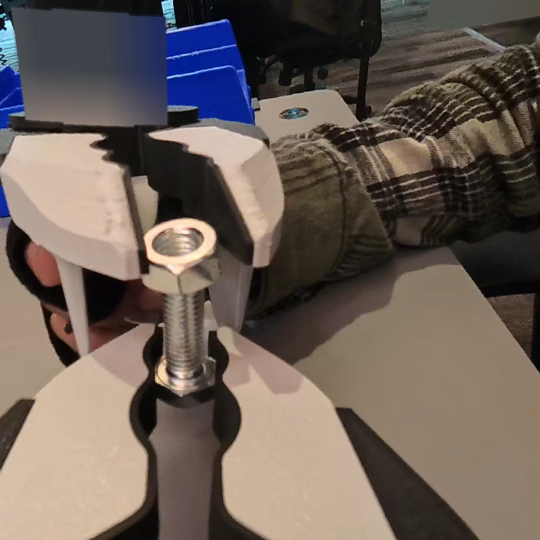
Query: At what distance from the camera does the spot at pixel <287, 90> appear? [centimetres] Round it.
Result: 296
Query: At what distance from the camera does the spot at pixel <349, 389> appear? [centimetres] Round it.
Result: 24
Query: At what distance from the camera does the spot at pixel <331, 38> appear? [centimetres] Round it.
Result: 195
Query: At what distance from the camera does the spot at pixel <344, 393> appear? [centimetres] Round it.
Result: 24
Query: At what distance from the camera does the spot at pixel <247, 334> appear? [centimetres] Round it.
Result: 28
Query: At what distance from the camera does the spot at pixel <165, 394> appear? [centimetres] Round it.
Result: 11
